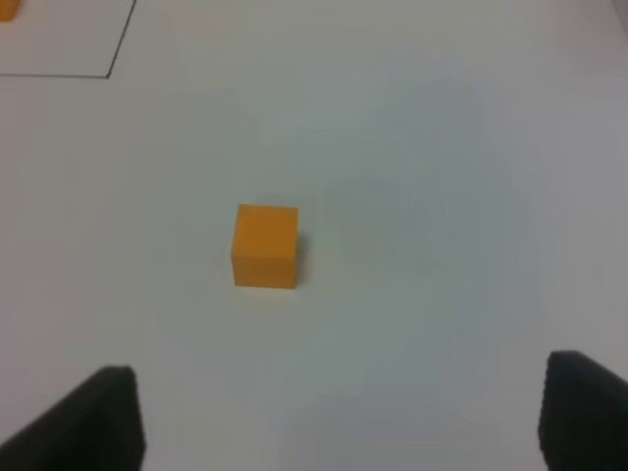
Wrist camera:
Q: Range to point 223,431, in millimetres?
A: I'd estimate 343 millimetres.
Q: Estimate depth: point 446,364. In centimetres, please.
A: I'd estimate 37.5 centimetres.
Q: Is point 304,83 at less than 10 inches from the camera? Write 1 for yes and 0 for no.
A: 0
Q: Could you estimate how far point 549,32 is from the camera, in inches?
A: Estimated at 23.3 inches.
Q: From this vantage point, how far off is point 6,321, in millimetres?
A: The depth is 377 millimetres.
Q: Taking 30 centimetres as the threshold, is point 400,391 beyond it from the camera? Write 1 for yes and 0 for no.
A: 1
